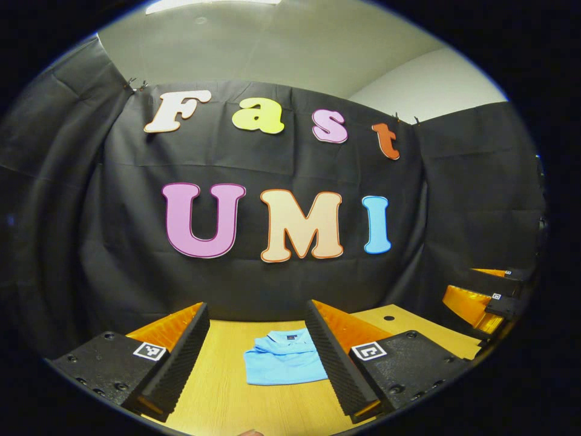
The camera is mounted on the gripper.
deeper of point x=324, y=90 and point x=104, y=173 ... point x=324, y=90
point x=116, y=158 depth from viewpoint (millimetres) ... 538
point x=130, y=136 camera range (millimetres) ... 569
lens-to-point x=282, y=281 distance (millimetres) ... 712
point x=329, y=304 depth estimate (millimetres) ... 761
